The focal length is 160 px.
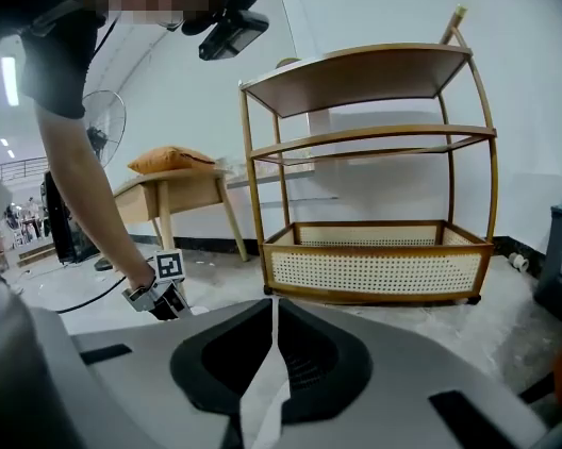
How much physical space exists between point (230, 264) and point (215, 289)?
0.676 ft

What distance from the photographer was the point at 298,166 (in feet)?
2.117

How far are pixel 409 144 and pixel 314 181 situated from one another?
0.397 m

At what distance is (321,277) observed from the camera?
0.415m

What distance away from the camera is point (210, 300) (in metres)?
0.499

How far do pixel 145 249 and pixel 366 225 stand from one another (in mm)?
1518

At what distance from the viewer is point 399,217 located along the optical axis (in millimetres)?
556

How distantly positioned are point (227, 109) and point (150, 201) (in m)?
0.865

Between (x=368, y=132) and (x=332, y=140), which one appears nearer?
(x=368, y=132)

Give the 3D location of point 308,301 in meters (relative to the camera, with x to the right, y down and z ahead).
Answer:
(0.082, 0.233, 0.459)

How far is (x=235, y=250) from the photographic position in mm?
883

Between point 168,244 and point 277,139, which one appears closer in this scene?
point 168,244

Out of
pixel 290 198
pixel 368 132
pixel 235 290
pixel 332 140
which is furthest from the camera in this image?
pixel 290 198

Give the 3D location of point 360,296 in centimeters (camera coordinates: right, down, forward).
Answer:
(20.7, 18.8, 38.0)

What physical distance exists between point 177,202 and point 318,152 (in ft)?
1.826

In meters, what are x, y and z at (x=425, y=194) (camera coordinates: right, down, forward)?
(0.551, -0.115, 0.496)

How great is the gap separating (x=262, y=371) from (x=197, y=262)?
0.699 meters

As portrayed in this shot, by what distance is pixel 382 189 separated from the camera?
559 mm

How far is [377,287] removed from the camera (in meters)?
0.359

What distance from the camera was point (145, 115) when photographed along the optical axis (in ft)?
4.137

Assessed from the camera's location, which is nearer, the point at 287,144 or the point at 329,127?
the point at 287,144

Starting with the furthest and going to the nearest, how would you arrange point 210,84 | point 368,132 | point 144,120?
1. point 144,120
2. point 210,84
3. point 368,132

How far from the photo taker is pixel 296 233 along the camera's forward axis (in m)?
0.708
